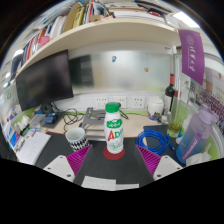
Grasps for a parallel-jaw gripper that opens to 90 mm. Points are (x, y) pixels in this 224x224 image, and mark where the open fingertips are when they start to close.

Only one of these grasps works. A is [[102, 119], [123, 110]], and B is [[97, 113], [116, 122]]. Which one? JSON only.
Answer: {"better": "A", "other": "slips"}

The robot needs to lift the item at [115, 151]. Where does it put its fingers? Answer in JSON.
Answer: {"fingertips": [[102, 116], [123, 114]]}

